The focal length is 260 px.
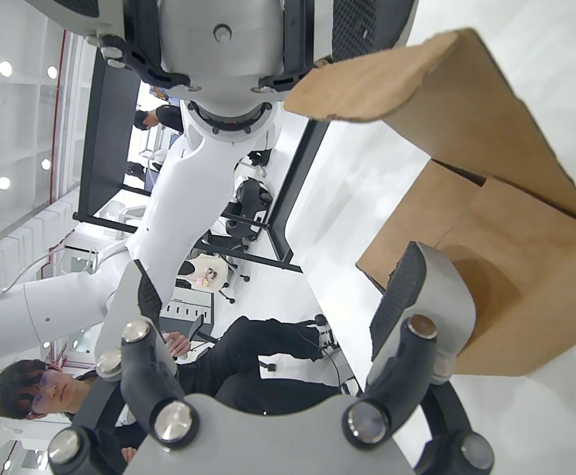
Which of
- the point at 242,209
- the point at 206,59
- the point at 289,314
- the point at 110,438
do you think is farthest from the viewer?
the point at 242,209

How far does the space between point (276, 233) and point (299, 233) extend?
0.581 metres

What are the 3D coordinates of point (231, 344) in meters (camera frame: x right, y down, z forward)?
(-0.202, 0.384, 0.914)

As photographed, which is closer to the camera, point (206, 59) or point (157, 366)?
point (157, 366)

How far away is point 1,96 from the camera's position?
10.620 feet

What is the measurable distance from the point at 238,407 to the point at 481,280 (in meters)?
0.853

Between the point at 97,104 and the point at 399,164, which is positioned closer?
the point at 399,164

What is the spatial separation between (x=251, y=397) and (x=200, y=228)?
66.2cm

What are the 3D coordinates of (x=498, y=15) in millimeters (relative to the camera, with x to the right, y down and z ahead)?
(180, -190, 206)

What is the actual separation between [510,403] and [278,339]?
0.845m

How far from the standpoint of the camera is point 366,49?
87 millimetres

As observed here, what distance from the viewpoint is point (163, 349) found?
77mm

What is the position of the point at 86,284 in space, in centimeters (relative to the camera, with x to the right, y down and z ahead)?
(-28.3, 6.9, 35.4)

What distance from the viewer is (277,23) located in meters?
0.118

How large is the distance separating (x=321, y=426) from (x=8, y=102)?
18.536ft

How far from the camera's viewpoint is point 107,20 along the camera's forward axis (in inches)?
3.56

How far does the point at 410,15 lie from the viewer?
7.6cm

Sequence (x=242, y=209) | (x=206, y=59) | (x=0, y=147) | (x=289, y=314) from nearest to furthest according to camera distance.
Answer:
(x=206, y=59) < (x=289, y=314) < (x=242, y=209) < (x=0, y=147)

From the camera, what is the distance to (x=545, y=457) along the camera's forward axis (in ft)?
0.405

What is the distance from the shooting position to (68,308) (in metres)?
0.338

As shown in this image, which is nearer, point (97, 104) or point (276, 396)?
point (97, 104)

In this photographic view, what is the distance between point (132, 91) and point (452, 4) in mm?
866

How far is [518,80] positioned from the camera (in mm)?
183
